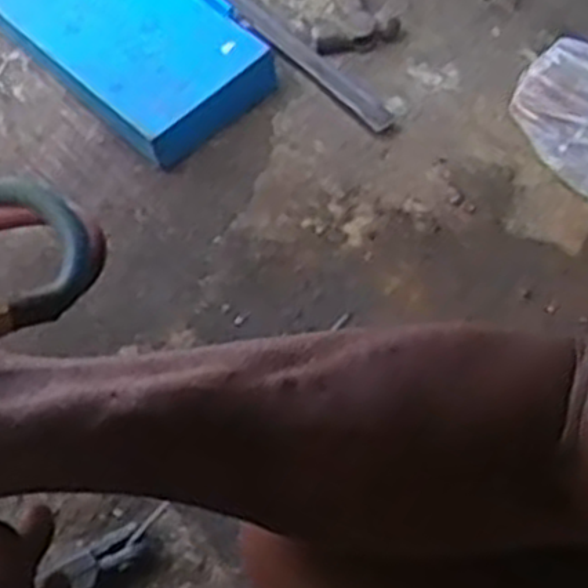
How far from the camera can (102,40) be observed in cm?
102.4

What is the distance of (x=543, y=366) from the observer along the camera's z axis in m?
0.379

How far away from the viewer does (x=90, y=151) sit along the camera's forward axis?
103.7cm

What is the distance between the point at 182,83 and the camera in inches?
38.53

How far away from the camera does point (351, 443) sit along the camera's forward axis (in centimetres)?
36.5

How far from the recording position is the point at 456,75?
100.8 cm

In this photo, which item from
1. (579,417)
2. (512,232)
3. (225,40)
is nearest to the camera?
(579,417)

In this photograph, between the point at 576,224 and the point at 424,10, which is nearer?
the point at 576,224

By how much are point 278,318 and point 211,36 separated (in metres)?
0.284

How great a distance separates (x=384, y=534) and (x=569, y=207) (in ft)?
1.932

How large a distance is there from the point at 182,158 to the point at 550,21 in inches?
14.63

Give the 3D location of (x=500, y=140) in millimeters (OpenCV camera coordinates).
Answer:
(185, -138, 959)

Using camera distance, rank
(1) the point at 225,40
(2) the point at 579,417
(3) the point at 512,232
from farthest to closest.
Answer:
(1) the point at 225,40 → (3) the point at 512,232 → (2) the point at 579,417

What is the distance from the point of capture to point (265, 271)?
919mm

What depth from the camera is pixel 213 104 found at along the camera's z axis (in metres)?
0.982

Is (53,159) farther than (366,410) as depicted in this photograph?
Yes

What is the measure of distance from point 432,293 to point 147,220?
271 mm

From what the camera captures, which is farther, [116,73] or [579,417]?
[116,73]

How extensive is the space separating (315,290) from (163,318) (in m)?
0.131

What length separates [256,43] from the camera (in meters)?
0.999

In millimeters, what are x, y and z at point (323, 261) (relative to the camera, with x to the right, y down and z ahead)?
(26, -28, 922)

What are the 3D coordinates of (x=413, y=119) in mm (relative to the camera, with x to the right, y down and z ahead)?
(110, -161, 990)

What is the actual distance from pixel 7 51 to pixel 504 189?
525 millimetres
